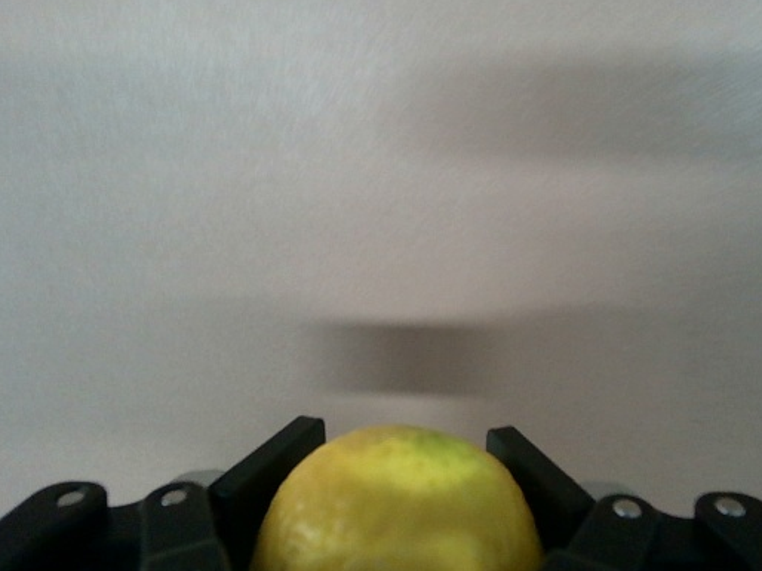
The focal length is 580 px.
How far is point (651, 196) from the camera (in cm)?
19.0
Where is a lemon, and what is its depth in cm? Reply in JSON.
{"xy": [395, 505], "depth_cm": 10.7}
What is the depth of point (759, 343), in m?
0.20
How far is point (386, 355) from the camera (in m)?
0.21
